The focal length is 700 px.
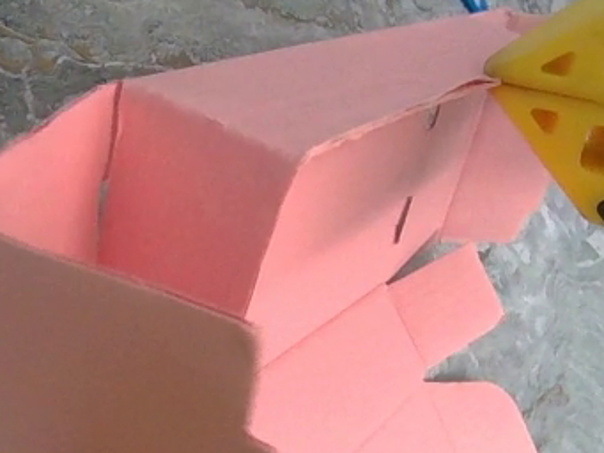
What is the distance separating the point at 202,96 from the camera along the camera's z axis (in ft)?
0.380

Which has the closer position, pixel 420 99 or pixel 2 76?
pixel 420 99

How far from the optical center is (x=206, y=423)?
0.078 meters

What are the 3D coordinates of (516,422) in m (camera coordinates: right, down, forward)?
(0.091, 0.084, 0.308)

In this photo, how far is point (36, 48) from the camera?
188mm

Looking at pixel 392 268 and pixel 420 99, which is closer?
pixel 420 99

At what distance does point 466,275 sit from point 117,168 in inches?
8.08

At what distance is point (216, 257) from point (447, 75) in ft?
0.234

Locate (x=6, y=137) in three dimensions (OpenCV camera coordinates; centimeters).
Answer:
(-7.7, -2.3, 17.3)

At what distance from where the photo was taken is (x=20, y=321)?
79 mm

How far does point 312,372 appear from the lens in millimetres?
227

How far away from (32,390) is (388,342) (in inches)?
7.47

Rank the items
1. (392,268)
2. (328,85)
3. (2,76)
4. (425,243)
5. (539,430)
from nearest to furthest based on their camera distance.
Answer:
(328,85) → (2,76) → (392,268) → (425,243) → (539,430)

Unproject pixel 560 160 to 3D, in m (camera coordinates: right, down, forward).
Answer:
(0.056, -0.014, 0.161)

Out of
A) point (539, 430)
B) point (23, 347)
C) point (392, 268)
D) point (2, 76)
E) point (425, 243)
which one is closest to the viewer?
point (23, 347)

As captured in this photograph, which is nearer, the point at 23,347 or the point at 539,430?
the point at 23,347

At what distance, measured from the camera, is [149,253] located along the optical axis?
0.395 feet

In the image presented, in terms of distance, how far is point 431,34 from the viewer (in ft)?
0.618

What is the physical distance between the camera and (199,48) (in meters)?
0.239

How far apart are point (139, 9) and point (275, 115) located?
13.0cm

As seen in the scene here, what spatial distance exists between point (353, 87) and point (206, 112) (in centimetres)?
3.6

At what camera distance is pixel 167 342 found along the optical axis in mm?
75

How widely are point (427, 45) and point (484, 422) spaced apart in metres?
0.174
